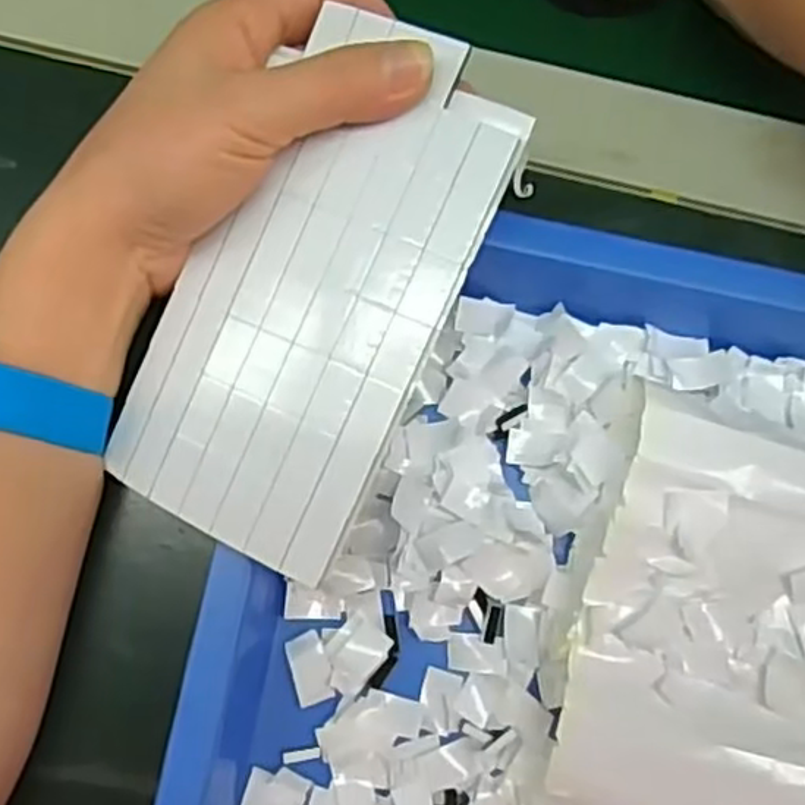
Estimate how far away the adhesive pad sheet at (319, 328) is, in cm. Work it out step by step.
Edge pixels: (437, 34), (198, 531)
Physical span: about 17.0 cm
Span in the image = sqrt((437 - 198)^2 + (531 - 34)^2) = 551 px
Focal length: about 920 px
Distance from the camera = focal length * physical span / span in the image = 920 * 17.0 / 551 = 28.4 cm
